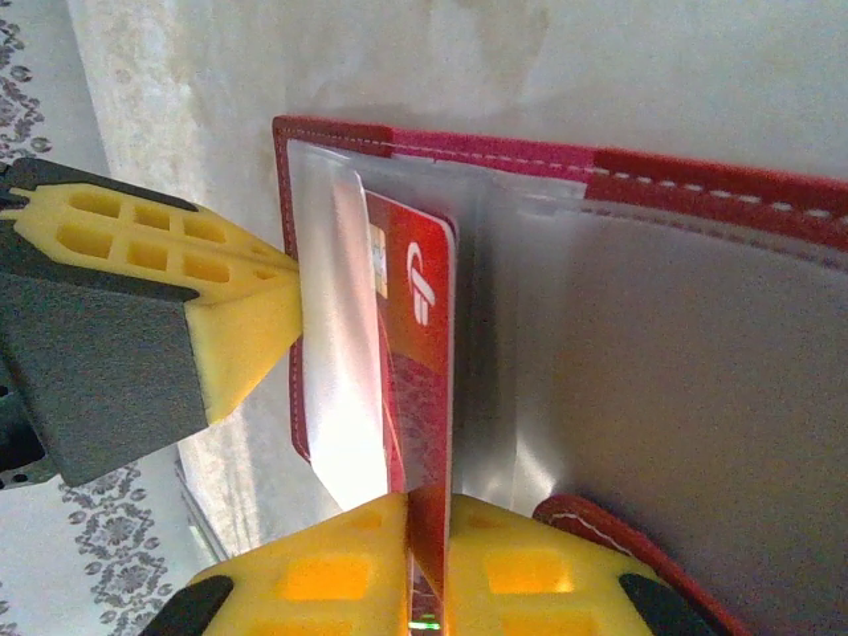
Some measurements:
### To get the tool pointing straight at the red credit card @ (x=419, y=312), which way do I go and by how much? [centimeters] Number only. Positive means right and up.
[-0.1, 3.9]

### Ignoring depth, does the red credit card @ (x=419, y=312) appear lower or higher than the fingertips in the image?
higher

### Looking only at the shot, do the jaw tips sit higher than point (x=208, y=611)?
yes

